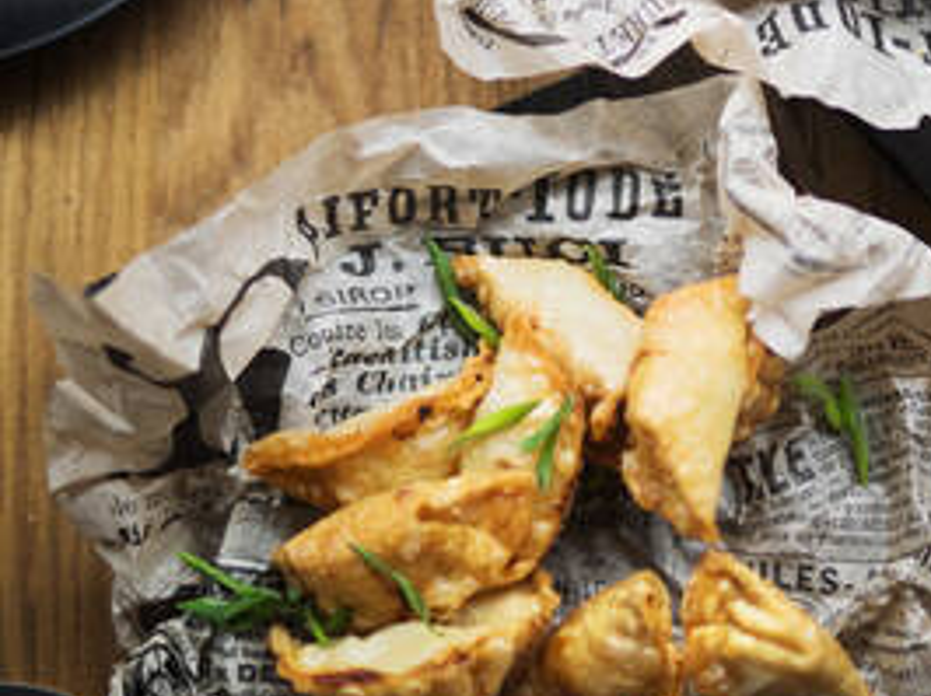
- what depth is the fried dumpling at 421,666 at
A rough figure will do. Say it as you would aloud.
- twenty-two inches
